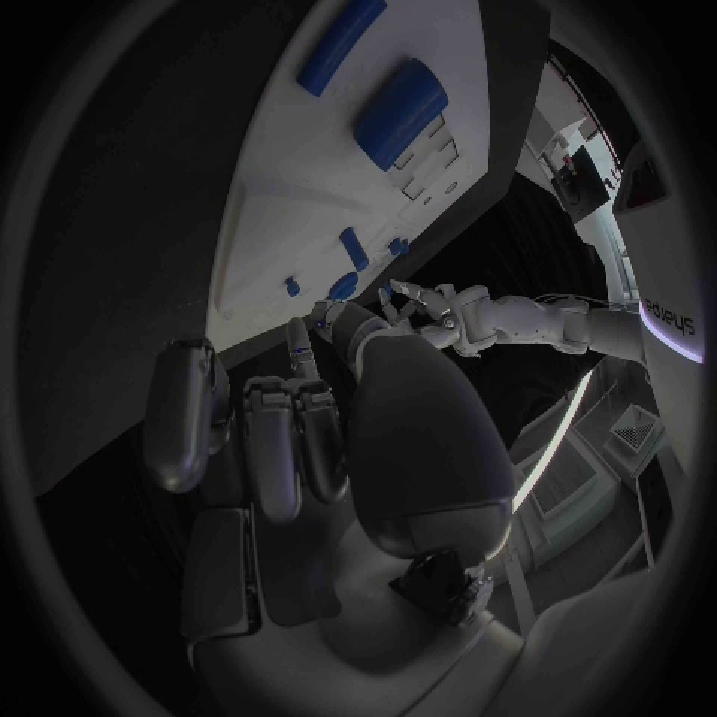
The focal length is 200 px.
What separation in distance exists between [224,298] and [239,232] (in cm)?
5.9

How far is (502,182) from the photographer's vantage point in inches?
14.82

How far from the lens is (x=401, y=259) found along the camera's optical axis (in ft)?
1.549

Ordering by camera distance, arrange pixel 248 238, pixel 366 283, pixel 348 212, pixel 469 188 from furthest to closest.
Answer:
pixel 366 283 > pixel 469 188 > pixel 348 212 > pixel 248 238

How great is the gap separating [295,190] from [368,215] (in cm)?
9.9

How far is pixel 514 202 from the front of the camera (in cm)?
94.8

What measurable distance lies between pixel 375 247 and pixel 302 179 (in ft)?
0.661

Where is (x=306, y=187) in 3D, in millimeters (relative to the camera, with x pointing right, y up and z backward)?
(-35, 103, -130)

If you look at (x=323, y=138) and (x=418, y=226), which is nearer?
(x=323, y=138)

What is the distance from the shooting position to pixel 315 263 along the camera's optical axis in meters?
0.213

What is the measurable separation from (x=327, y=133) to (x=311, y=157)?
1.7 cm

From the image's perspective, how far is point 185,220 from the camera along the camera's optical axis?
90 millimetres

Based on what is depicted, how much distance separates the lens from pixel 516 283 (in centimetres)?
100.8

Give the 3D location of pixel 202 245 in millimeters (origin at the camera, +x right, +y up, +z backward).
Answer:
(-111, 66, -115)

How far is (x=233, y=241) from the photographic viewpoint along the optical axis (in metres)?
0.111

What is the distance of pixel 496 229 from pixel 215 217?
1469 mm

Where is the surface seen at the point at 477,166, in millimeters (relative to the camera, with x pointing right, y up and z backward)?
(200, 247, -232)

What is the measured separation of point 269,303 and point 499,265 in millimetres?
1314

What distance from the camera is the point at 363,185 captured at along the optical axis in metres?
0.166

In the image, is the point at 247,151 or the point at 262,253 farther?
the point at 262,253

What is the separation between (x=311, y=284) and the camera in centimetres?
26.0

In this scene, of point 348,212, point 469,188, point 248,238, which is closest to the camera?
point 248,238

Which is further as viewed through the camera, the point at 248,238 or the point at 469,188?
the point at 469,188
